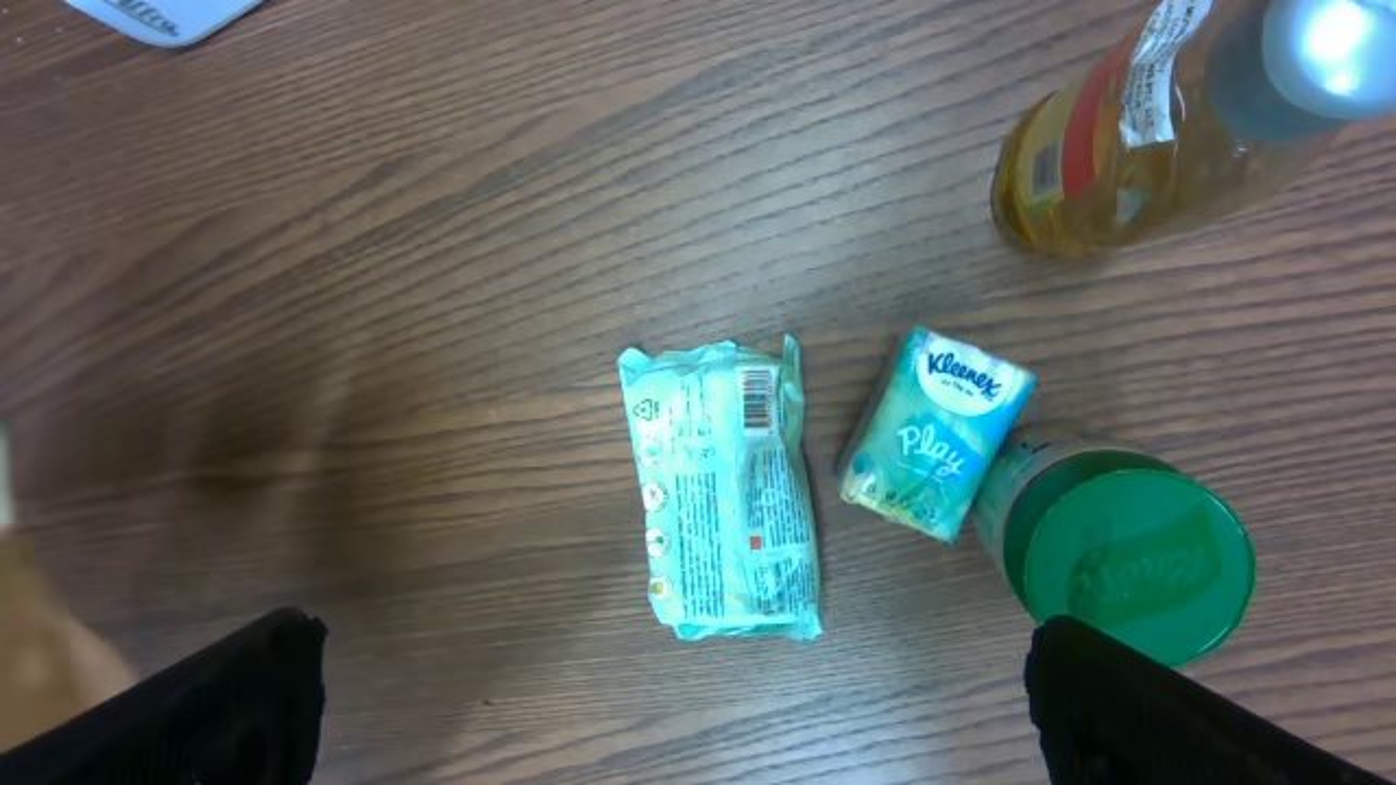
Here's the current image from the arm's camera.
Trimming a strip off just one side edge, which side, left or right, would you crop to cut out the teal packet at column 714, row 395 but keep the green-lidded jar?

left

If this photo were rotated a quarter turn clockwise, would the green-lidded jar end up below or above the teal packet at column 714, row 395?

below

